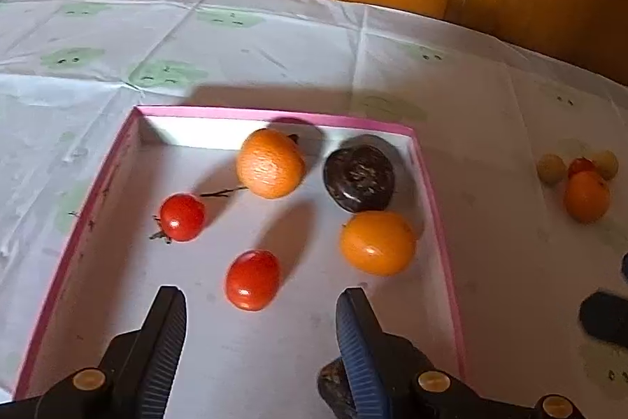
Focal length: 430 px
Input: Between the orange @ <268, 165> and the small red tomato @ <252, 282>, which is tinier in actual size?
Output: the small red tomato
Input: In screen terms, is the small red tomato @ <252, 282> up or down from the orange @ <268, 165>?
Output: down
